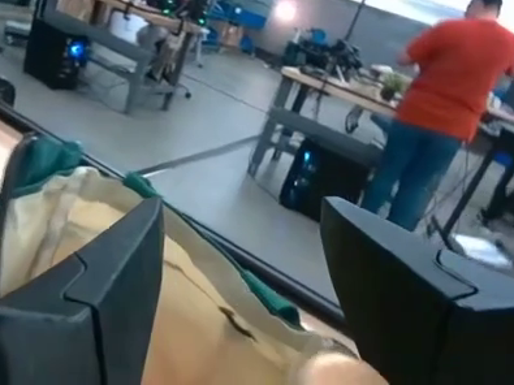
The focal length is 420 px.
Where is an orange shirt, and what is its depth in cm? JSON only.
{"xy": [466, 51], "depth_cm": 221.4}
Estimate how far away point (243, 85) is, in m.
5.22
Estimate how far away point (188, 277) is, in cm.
22.8
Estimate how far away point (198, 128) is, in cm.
391.4
